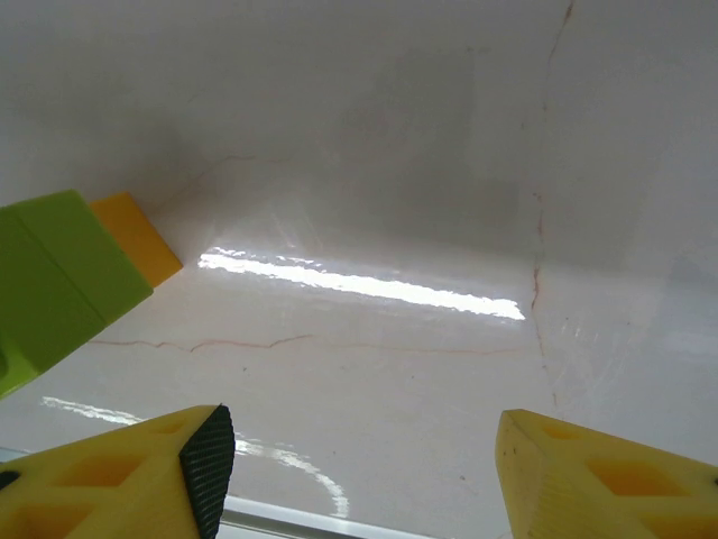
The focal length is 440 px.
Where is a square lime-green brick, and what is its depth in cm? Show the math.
Position in the image: (61, 221)
Edge pixels: (41, 197), (132, 307)
Size in pixels = sqrt((132 - 41)^2 + (307 - 197)^2) = 143 px
True size ≈ 3.6 cm
Distance from the camera = focal length * true size / size in pixels = 440 * 3.6 / 143 = 11.1 cm
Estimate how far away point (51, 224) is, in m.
0.111
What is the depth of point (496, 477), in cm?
17.0
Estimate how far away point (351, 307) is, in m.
0.151
